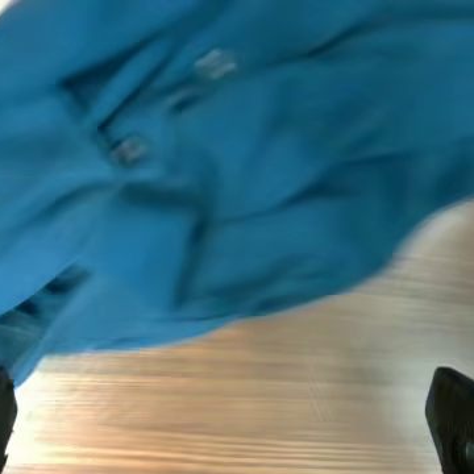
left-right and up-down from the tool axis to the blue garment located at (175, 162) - 0.9 inches left, 0.5 inches up
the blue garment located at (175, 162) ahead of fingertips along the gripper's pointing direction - 5.2 inches
